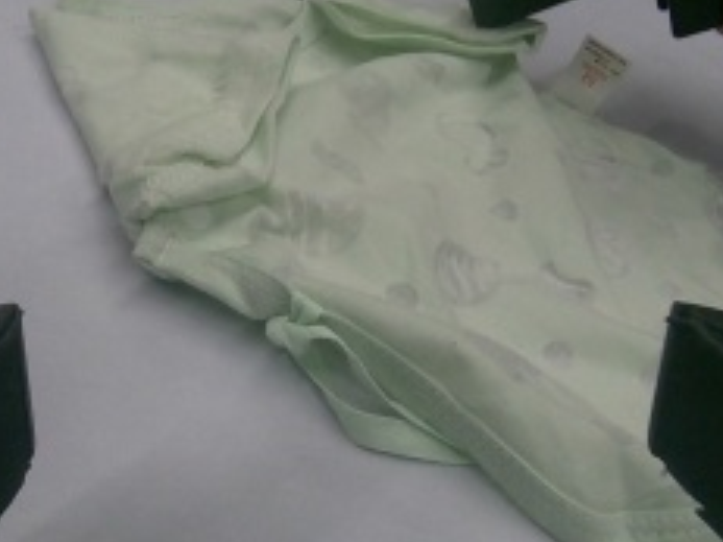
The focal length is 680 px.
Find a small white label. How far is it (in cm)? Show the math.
Position in the image: (596, 67)
Opposite edges: (571, 60), (607, 95)
Size in the image = √((607 - 571)² + (95 - 60)²) = 50 px
Physical size ≈ 2.0 cm
Depth = focal length × physical size / size in the image = 680 × 2.0 / 50 = 27.2 cm
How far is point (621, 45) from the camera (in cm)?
35.2
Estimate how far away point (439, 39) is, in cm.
25.7
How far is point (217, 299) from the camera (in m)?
0.17
